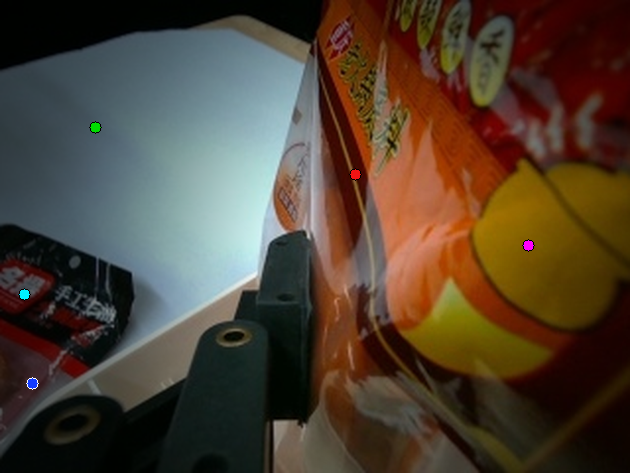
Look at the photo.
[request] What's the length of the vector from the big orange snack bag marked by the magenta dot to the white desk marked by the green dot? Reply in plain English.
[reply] That's roughly 17.6 inches.
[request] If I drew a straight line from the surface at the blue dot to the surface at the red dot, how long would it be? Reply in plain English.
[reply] Best guess: 8.8 inches.
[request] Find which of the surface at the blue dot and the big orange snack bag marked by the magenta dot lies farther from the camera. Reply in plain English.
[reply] Farther: the surface at the blue dot
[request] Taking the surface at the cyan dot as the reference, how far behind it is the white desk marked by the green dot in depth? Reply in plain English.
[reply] Estimated 5.8 inches.
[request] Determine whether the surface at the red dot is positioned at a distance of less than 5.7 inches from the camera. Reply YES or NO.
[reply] YES
